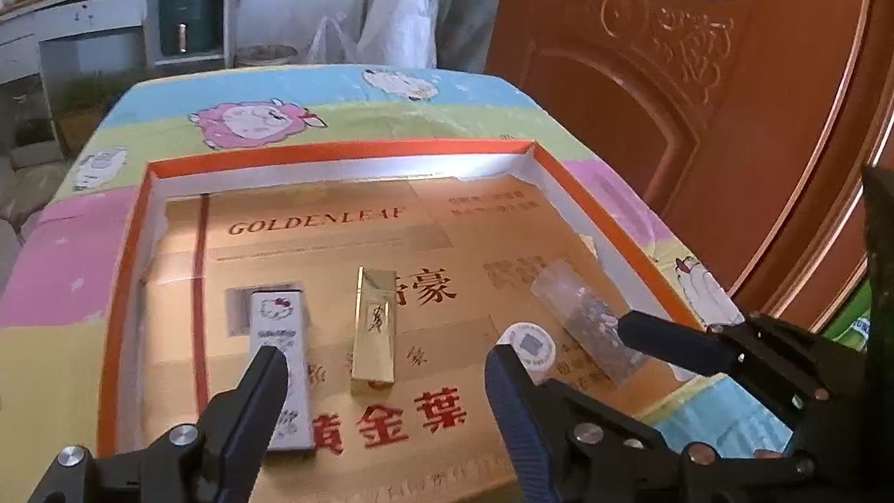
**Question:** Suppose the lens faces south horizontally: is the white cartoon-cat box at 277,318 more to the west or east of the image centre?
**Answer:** east

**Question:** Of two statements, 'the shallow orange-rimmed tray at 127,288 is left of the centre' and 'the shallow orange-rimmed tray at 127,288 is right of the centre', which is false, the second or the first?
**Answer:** the second

